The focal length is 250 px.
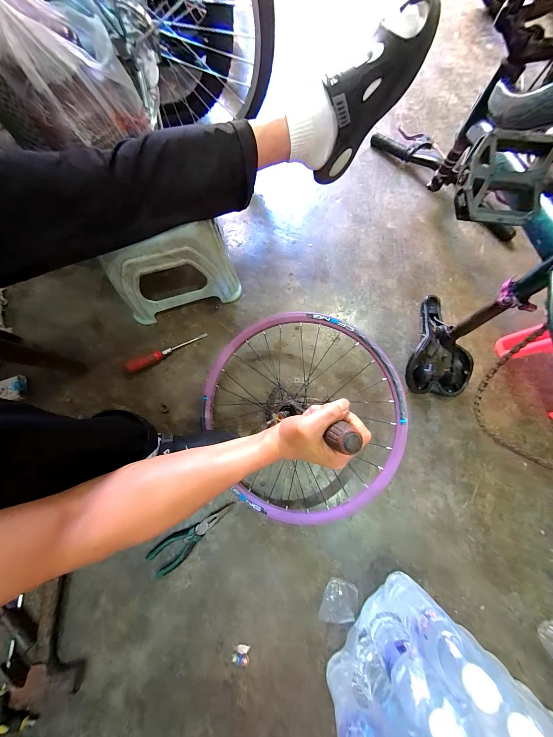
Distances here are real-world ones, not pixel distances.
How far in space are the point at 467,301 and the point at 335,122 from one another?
518mm

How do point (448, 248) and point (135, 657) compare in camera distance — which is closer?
point (135, 657)

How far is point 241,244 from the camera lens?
28.30 inches

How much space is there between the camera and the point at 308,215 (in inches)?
29.21

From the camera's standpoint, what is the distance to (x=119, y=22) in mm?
480

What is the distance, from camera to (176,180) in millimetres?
423

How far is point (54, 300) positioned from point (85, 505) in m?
0.64

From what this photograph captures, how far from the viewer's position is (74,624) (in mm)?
503

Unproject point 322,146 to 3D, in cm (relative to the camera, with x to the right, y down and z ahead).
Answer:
(9.1, -43.8, 49.5)

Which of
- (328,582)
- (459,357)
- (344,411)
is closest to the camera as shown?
(344,411)

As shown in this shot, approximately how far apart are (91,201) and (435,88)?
121.7 cm

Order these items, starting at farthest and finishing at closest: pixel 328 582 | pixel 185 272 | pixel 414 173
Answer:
pixel 414 173
pixel 185 272
pixel 328 582

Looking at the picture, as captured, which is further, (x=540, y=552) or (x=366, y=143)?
(x=366, y=143)

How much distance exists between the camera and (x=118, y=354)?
25.50 inches

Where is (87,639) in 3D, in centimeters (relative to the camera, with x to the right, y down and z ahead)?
(-37.6, 54.0, 50.0)

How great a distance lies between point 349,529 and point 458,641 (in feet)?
0.71

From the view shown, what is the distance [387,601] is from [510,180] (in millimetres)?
671

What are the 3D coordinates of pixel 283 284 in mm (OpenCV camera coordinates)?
(20, -231, 687)

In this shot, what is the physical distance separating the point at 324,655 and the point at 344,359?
58.5 cm

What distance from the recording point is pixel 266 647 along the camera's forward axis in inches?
18.96

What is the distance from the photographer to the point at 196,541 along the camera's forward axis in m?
0.52

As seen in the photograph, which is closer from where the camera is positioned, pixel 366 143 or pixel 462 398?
pixel 462 398

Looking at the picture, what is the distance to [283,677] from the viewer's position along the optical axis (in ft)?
1.52
